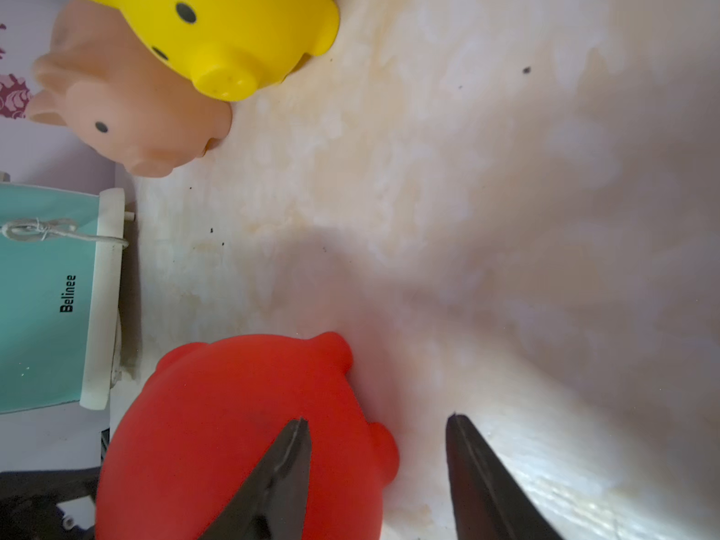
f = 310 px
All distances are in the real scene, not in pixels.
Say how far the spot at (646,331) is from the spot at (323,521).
Somewhere around 118 mm.
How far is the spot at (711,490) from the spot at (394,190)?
That's roughly 144 mm.
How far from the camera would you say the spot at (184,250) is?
It's 341 mm away.
